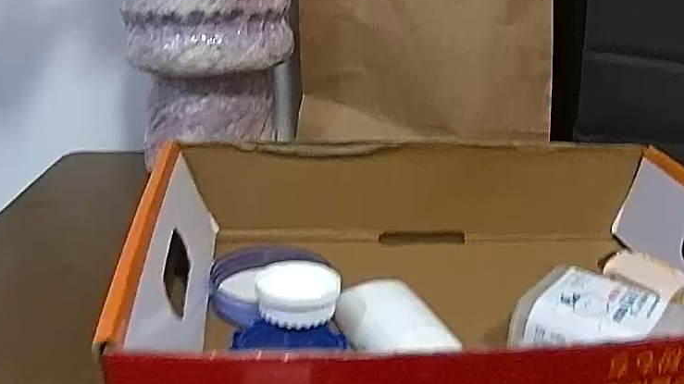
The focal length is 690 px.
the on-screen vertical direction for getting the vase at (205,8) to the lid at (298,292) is down
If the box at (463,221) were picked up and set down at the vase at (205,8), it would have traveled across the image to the left.
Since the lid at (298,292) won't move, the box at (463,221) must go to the left in the image to meet it.
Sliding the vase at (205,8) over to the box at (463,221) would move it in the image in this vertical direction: down.
